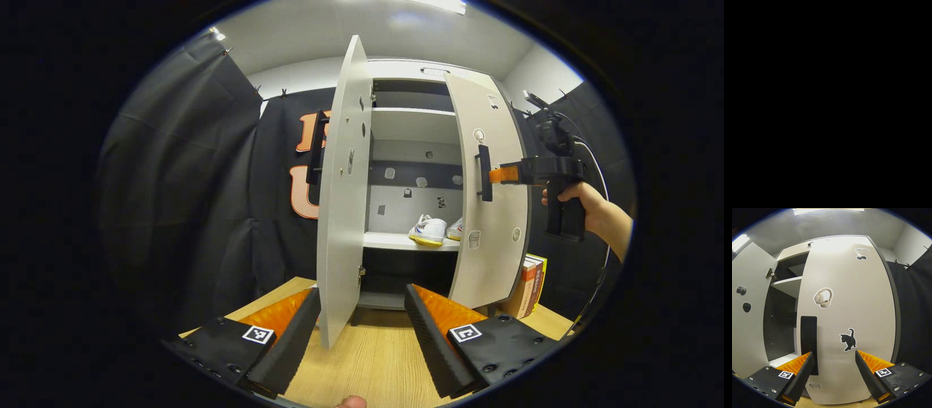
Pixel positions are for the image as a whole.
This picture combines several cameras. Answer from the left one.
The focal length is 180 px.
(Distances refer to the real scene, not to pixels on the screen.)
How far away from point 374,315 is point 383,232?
15.06 inches

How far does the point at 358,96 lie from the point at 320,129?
144 mm

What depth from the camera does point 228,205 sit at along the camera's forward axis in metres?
0.717

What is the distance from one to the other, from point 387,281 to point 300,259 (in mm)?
606

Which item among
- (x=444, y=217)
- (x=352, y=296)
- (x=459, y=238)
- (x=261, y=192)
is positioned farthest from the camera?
(x=261, y=192)

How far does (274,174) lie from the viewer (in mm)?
965

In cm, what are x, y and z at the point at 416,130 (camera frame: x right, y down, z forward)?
(21.5, -33.7, 61.4)

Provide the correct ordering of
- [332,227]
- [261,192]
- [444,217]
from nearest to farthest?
[332,227]
[444,217]
[261,192]

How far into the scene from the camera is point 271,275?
3.025ft

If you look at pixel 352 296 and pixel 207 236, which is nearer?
pixel 352 296

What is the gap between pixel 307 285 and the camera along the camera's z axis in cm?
85.4

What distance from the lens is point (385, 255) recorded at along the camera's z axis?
2.311ft

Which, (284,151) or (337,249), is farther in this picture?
(284,151)

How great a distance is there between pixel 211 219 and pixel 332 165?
0.758 metres

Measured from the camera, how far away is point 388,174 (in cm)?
74.8

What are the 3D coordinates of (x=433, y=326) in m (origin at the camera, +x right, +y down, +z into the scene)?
(0.043, 0.078, 0.078)

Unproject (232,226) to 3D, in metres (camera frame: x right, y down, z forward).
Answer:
(-0.645, 0.107, 0.733)

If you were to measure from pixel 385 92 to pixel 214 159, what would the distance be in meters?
0.821

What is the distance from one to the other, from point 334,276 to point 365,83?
0.508 metres

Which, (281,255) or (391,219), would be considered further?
(281,255)

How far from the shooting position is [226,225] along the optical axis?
697mm

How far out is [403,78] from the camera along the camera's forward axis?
475 millimetres

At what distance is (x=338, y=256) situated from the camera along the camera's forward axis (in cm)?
26.9
